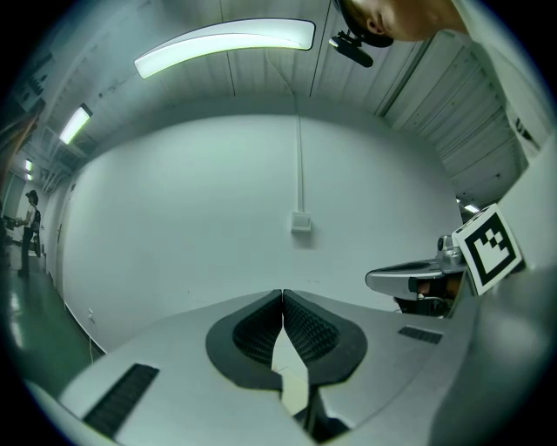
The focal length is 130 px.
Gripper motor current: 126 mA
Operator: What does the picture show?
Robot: A fisheye view past a gripper's dark, ridged fingers shows a large pale wall, ceiling lights, a black-and-white marker on the right, and a person standing in the distance on the left.
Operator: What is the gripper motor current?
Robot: 126 mA
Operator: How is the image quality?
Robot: It has strong fisheye distortion, dark corners and a greenish tint.
Operator: How far is the point at (300,224) from where the picture was taken?
Robot: 22.7 inches
Operator: Work out which of the point at (234,239) and the point at (275,308) is closer to the camera.
Robot: the point at (275,308)
Operator: How far from the camera would you say the point at (191,121) is?
Robot: 30.9 inches
